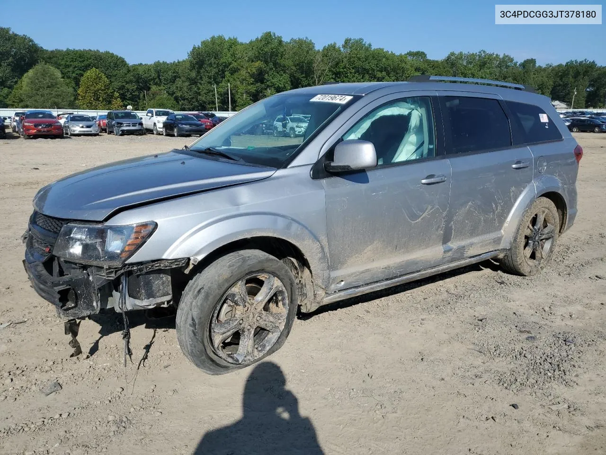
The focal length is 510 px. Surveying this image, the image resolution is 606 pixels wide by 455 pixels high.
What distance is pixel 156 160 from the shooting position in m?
4.08

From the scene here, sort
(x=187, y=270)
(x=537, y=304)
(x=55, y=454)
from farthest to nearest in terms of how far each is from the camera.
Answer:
(x=537, y=304)
(x=187, y=270)
(x=55, y=454)

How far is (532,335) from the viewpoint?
4.06m

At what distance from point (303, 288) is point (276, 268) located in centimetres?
43

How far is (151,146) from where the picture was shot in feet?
77.7

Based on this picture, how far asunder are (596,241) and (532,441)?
500 cm

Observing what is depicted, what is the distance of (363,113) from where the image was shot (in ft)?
12.7

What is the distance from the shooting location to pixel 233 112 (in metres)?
72.4

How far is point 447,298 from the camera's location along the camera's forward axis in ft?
15.8

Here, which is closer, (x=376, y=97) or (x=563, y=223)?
(x=376, y=97)

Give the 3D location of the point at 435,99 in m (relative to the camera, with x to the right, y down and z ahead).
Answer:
(1.12, -1.08, 4.34)

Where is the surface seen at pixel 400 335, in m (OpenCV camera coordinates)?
(0.76, 0.84, 4.02)

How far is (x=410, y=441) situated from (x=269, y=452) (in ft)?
2.51

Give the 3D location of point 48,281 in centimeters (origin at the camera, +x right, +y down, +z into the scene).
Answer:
(-154, 33, 311)

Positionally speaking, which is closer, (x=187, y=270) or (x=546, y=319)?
(x=187, y=270)

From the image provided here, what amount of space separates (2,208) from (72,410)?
6.44 meters

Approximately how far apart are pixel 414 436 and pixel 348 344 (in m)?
1.09

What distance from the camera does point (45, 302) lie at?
4383 millimetres

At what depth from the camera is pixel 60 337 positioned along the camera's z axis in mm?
3842

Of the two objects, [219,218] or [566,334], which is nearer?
[219,218]

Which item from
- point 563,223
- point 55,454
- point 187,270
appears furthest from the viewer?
point 563,223

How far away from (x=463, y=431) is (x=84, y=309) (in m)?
2.28

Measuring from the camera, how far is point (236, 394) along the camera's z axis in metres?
3.20
